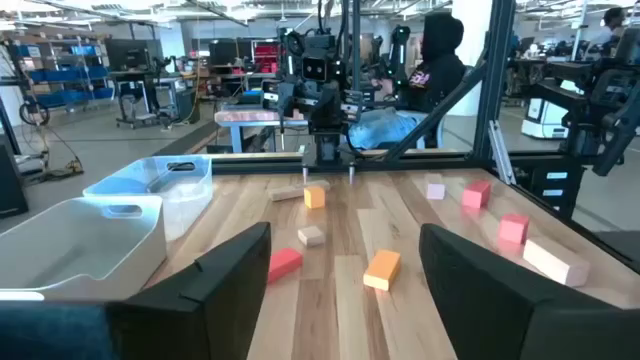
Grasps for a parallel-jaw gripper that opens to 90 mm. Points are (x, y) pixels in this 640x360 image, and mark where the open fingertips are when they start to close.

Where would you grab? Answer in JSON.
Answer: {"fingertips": [[363, 266], [405, 277]]}

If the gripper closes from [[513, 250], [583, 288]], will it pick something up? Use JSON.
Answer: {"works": true}

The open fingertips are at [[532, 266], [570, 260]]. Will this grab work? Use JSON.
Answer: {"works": true}

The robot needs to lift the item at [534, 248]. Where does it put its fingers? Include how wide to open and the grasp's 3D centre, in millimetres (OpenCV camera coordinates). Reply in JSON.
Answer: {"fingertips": [[521, 246], [578, 286]], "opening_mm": 84, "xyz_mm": [272, 98, 387]}

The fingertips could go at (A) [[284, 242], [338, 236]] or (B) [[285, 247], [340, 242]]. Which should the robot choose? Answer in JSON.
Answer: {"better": "A", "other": "slips"}

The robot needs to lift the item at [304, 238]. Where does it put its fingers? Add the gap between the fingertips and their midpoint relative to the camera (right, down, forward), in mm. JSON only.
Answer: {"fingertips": [[294, 243], [326, 234]], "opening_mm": 51, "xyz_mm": [-16, 80, 468]}

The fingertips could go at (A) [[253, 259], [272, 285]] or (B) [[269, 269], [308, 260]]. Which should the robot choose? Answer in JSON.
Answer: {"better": "B", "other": "misses"}

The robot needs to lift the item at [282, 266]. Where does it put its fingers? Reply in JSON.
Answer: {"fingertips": [[273, 256], [295, 273]]}

